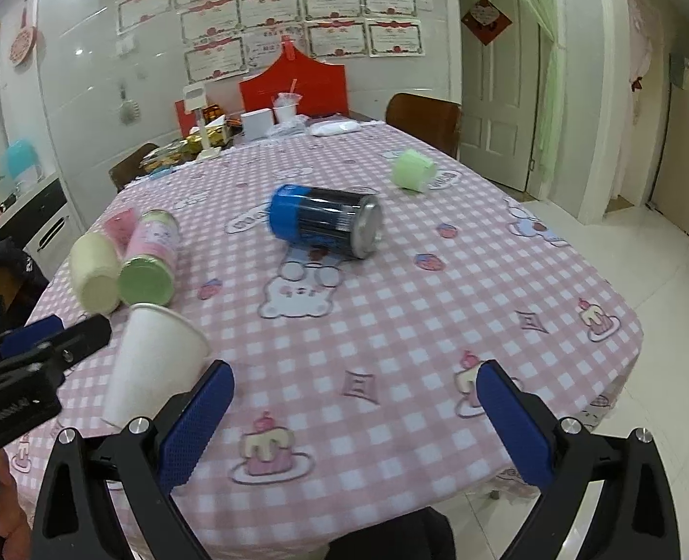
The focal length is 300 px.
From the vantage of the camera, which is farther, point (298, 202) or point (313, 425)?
point (298, 202)

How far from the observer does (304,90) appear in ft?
3.204

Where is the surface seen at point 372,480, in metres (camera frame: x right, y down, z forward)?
(0.016, 0.118, 0.149)

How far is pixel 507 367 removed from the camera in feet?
0.637

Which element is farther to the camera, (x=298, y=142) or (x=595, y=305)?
(x=298, y=142)

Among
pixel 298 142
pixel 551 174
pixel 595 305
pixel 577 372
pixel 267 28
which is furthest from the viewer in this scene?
pixel 551 174

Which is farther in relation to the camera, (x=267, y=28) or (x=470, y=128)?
(x=470, y=128)

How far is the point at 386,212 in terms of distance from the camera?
0.385m

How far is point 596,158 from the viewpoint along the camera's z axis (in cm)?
133.9

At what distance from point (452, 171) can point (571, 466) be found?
51.3 centimetres

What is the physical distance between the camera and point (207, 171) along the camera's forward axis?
652mm

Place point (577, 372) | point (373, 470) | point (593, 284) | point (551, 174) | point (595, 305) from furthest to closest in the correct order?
point (551, 174) > point (593, 284) > point (595, 305) > point (577, 372) > point (373, 470)

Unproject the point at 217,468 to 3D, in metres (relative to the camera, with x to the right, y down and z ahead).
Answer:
(-0.084, 0.124, 0.157)

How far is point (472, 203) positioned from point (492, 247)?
0.359 ft

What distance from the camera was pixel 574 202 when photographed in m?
1.653

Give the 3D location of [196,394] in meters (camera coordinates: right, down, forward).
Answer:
(-0.049, 0.037, 0.086)

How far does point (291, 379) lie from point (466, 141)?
2566 millimetres

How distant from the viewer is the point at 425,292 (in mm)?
266

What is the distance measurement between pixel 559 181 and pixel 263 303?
92.04 inches

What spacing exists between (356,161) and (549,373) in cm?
50.1

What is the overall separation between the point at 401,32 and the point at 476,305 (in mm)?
1440

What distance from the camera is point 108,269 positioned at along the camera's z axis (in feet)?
0.868

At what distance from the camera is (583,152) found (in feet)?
4.685
